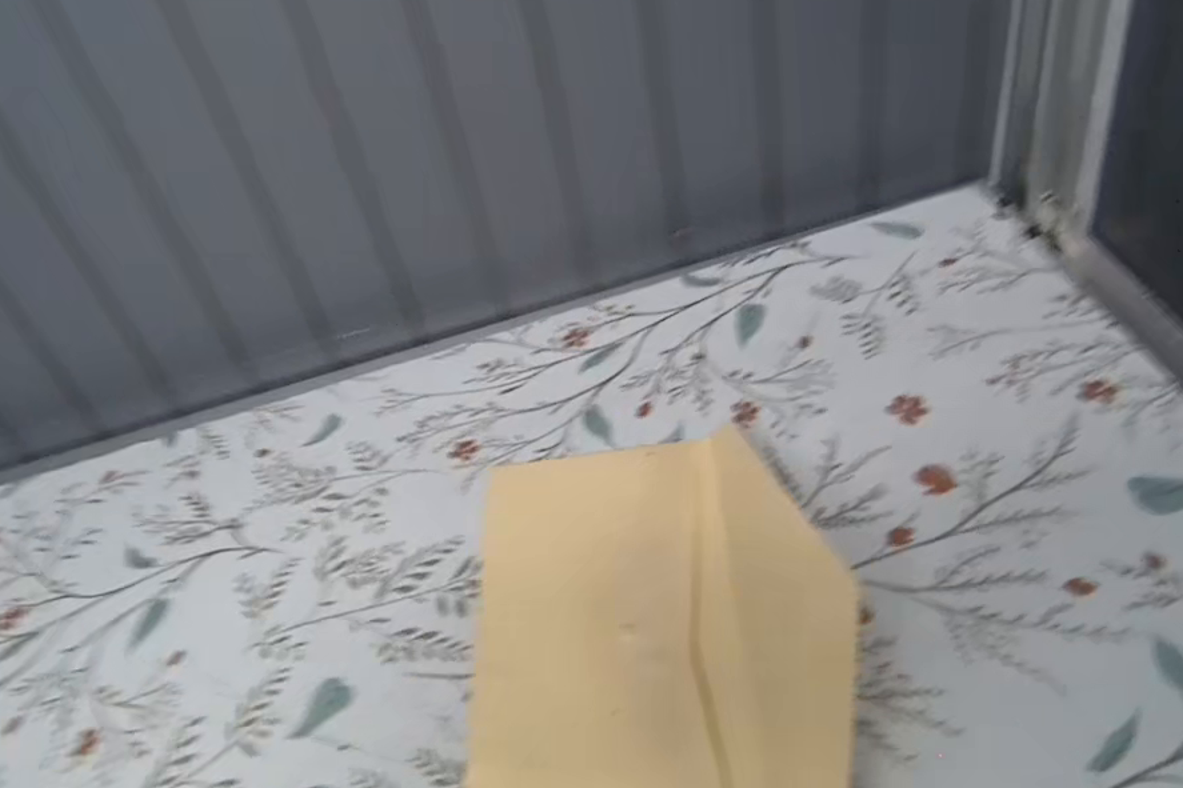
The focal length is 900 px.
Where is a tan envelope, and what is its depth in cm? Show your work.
Position in the image: (656, 712)
Endpoints: (469, 703), (857, 727)
Size in the image = √((857 - 469)² + (727 - 703)²) = 389 px
Physical size ≈ 14.5 cm
Distance from the camera = focal length · physical size / size in the image = 900 · 14.5 / 389 = 33.5 cm
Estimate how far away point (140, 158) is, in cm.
48.7
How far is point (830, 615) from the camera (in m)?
0.315
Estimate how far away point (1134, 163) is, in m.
0.445
